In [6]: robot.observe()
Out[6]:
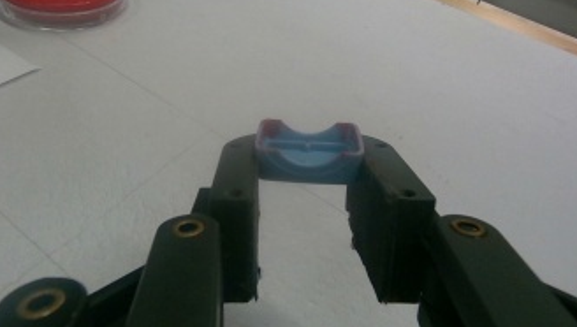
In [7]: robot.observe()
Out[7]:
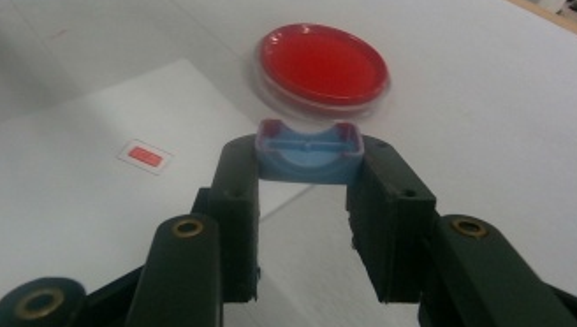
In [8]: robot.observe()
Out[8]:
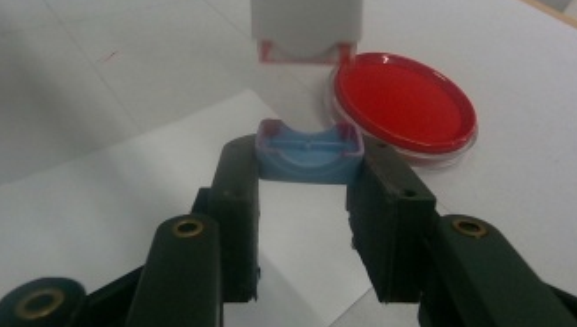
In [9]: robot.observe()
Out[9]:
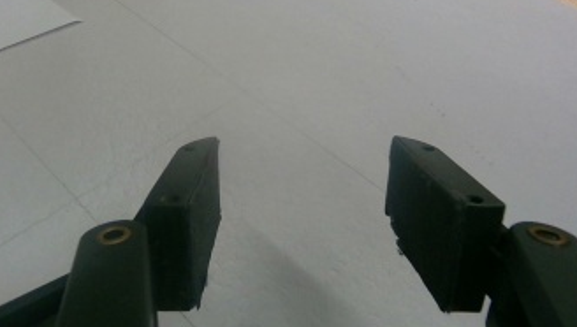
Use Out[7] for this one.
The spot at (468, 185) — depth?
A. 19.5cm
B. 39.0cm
A. 19.5cm
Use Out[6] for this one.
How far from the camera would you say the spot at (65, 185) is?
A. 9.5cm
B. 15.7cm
B. 15.7cm
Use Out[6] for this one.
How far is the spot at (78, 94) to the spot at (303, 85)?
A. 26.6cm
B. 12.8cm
B. 12.8cm
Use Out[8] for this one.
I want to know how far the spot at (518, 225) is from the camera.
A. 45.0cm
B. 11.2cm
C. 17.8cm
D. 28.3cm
C. 17.8cm
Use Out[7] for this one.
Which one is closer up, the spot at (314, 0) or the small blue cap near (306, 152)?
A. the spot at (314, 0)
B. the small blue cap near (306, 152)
B. the small blue cap near (306, 152)
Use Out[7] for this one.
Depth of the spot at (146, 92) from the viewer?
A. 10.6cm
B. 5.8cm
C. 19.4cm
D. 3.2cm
C. 19.4cm
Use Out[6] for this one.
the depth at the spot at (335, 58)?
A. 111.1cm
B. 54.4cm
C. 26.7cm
C. 26.7cm
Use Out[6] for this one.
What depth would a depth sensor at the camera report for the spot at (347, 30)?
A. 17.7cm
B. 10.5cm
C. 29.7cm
C. 29.7cm
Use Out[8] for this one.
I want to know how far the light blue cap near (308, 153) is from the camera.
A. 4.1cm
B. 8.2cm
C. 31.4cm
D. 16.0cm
B. 8.2cm
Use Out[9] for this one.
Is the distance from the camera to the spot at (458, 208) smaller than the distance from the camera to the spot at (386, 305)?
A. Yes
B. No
A. Yes
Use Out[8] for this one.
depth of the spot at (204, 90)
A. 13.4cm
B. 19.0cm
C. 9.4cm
B. 19.0cm
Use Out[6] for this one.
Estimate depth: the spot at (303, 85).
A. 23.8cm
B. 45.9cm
A. 23.8cm
